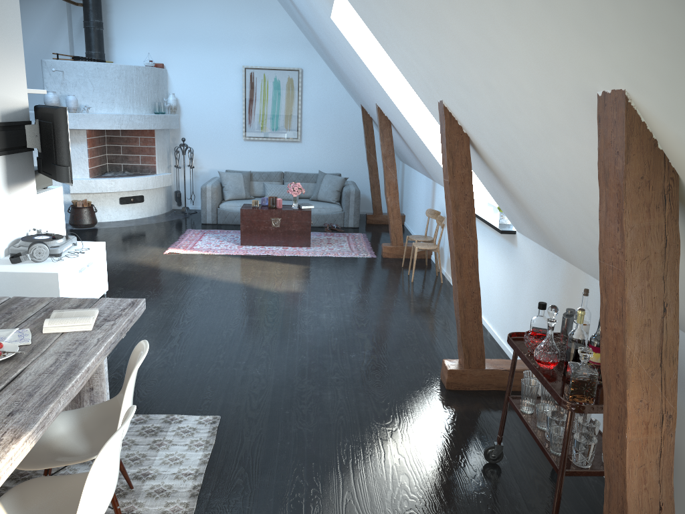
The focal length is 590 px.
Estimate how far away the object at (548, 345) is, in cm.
261.5
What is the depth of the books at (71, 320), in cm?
276.5
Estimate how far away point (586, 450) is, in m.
2.404
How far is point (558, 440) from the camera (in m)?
2.489
